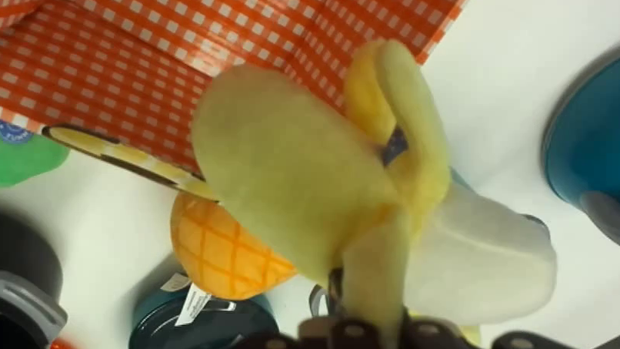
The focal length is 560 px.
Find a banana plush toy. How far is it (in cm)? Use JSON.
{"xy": [350, 213], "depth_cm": 15.4}
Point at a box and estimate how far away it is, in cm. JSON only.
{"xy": [80, 43], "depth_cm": 28.2}
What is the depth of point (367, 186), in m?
0.155
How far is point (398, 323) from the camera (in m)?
0.135
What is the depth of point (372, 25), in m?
0.269
